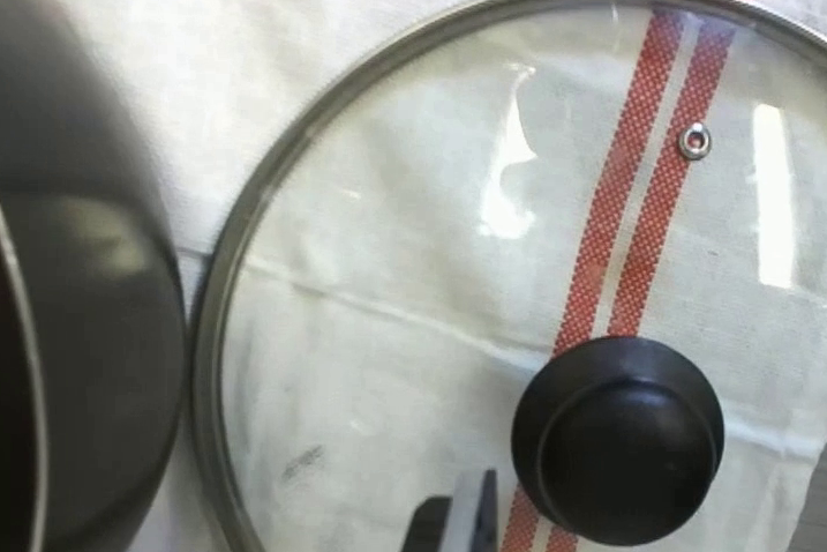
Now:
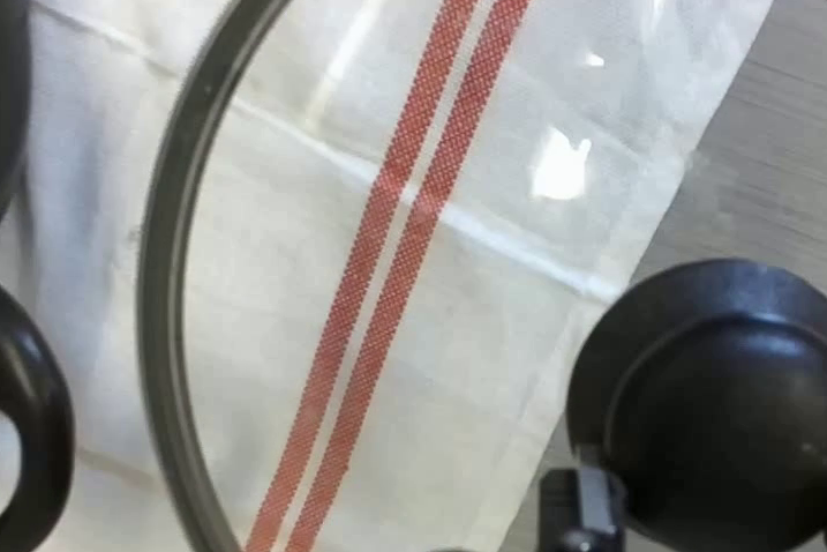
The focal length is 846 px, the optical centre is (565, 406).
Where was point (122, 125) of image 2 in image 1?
[268, 355]
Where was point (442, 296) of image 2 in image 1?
hidden
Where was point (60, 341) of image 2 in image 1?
out of view
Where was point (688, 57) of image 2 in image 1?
out of view
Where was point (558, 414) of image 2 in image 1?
out of view
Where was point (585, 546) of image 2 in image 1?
on the gripper
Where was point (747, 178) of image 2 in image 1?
out of view
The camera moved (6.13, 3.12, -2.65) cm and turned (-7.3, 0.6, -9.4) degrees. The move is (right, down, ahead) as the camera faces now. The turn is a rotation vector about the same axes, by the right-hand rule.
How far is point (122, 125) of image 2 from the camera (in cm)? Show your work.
Same point in image 1: (268, 355)
Lens distortion: small
Without the rotation = (268, 355) rotated by (7.3, -0.6, 9.4) degrees = (274, 195)
Shift in x = 274 - 122 = 152 px
Pixels from centre = 274 - 565 = -291 px
Depth = (focal length × move right - pixels from centre × move ahead) / shift = (846 × 6.13 - (-291) × (-2.65)) / 152 = (5185.98 - 771.15) / 152 = 4414.83 / 152 = 29.0 cm
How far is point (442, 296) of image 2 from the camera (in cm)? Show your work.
Same point in image 1: hidden, so can't triangulate
Depth by eye ≈ 30.9 cm
